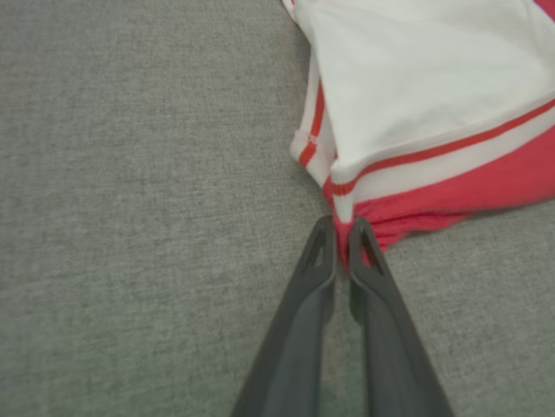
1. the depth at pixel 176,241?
4.2 inches.
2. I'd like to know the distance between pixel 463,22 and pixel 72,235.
7.5 inches.
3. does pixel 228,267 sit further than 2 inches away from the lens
Yes.
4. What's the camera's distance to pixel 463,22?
5.9 inches.
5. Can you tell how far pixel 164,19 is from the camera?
6.2 inches.
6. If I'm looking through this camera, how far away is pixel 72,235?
4.2 inches.
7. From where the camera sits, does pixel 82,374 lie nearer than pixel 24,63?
Yes.
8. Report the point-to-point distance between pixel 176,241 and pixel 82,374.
1.6 inches.
